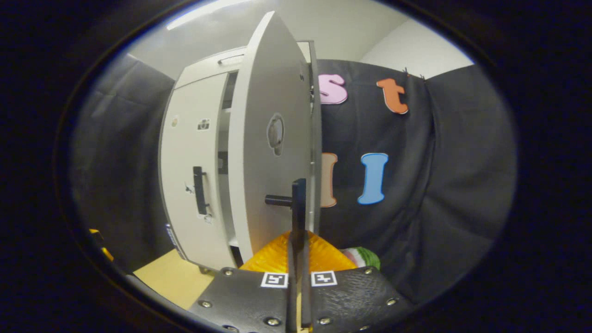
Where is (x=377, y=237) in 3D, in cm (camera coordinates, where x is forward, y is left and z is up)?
(79.0, -53.1, -50.3)

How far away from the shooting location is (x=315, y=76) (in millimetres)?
333

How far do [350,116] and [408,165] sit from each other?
1.510 ft

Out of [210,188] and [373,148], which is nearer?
[210,188]

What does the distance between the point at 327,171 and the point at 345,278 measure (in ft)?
2.313

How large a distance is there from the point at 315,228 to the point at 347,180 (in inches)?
18.19

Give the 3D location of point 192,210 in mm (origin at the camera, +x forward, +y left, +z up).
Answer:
(372, 332, -145)

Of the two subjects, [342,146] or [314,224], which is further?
[342,146]

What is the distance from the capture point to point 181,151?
14.14 inches

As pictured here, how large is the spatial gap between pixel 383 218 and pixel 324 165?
52.3 centimetres

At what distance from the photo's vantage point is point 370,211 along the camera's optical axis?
759 millimetres

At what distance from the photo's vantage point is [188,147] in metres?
0.358

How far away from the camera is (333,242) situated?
806 mm

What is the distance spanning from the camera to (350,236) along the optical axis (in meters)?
0.795

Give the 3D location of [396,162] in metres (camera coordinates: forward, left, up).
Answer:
(0.701, -0.559, 0.051)

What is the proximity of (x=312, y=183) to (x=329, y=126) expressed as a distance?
1.644 ft

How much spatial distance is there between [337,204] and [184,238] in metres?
0.768

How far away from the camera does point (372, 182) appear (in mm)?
735

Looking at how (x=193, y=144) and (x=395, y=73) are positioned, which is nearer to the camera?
(x=193, y=144)

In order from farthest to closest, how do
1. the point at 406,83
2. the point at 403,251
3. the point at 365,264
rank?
the point at 403,251, the point at 406,83, the point at 365,264

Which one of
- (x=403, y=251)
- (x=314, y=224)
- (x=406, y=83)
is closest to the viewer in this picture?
(x=314, y=224)

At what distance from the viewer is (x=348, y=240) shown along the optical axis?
0.800 m

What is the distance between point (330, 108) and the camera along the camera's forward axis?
28.41 inches
